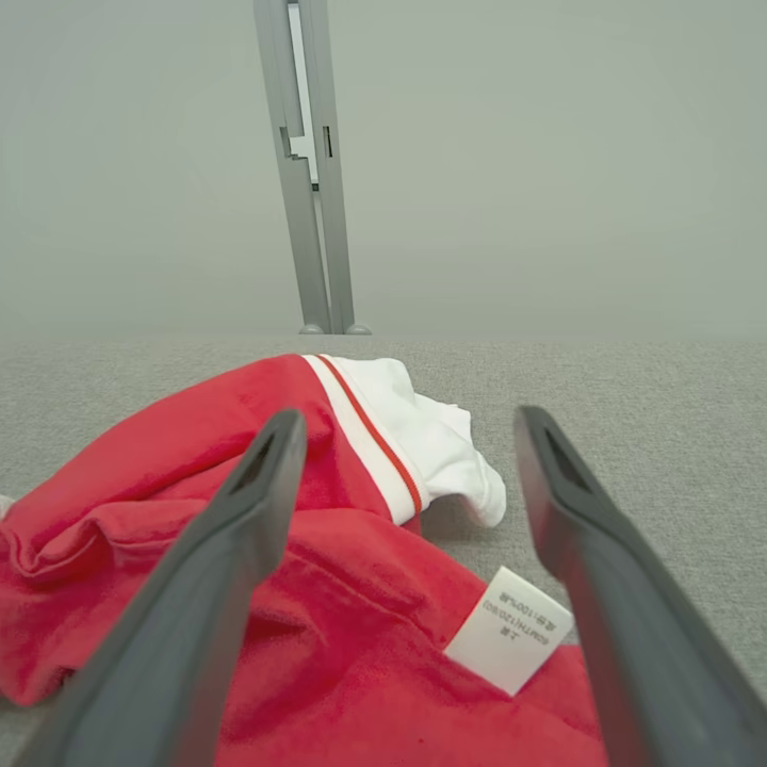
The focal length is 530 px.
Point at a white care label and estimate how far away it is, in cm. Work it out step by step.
Pixel: (515, 626)
Endpoints: (473, 609), (545, 658)
Apparent size = sqrt((545 - 473)^2 + (658 - 609)^2) = 87 px
Physical size: about 2.6 cm
Depth = focal length * physical size / apparent size = 530 * 2.6 / 87 = 15.8 cm
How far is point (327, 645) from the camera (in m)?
0.158
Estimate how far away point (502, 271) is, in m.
0.714
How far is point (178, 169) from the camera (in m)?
0.690
